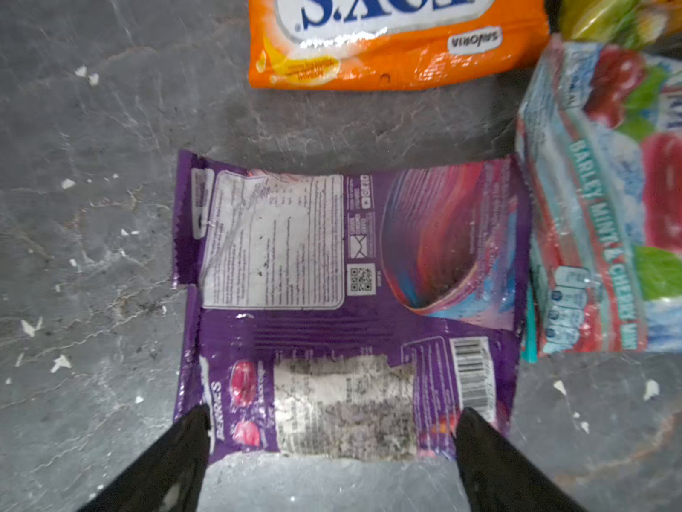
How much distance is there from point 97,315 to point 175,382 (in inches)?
2.10

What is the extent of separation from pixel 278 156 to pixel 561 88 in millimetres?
129

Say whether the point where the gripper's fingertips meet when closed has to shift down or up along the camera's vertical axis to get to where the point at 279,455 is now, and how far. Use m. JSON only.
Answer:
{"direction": "down", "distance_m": 0.051}

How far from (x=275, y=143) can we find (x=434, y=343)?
116mm

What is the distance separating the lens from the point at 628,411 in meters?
0.156

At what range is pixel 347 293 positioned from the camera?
0.386 feet

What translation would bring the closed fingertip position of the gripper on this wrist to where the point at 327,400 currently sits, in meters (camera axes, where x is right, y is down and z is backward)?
(-0.004, 0.000, -0.014)

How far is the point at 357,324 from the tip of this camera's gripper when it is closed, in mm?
34

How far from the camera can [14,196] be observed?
0.484 ft

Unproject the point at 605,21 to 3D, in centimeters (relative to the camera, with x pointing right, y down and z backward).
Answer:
(11.0, -9.1, -12.1)

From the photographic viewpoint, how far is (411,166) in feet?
0.486

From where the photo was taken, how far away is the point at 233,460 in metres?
0.155

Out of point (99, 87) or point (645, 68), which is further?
point (99, 87)

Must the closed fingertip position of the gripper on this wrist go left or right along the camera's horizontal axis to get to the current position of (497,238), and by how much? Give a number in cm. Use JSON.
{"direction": "right", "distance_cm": 6.7}

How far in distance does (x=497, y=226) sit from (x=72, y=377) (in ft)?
0.742

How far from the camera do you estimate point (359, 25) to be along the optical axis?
4.78 inches

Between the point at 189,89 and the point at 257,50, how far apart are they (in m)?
0.043

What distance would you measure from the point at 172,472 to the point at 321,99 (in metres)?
0.149

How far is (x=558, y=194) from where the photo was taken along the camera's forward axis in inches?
4.84

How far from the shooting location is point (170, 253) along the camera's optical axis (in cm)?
15.0

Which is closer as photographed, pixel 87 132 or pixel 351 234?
pixel 351 234

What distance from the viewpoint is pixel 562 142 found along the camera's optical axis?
0.397 ft

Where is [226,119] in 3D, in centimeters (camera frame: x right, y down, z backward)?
(-5.9, -6.5, -14.6)

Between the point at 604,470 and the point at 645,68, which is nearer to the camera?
the point at 645,68

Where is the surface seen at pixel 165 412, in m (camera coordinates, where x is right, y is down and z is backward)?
(-0.096, 0.079, -0.154)
